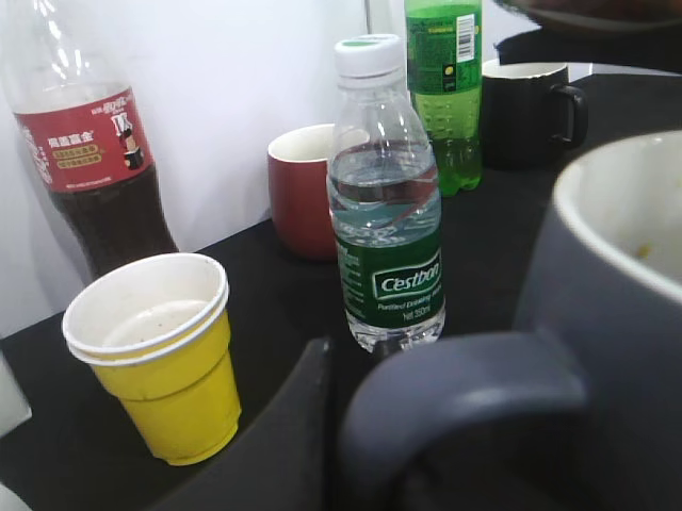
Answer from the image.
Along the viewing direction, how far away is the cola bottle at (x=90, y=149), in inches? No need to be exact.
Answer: Around 11 in.
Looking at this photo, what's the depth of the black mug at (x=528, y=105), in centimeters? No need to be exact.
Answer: Looks like 46 cm.
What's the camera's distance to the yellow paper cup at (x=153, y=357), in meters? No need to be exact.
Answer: Roughly 0.21 m.
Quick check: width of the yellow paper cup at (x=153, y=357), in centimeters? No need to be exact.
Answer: About 6 cm across.
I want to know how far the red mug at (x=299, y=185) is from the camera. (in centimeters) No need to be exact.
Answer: 36 cm, roughly.
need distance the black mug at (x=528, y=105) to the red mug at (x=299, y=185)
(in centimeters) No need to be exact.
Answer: 23 cm
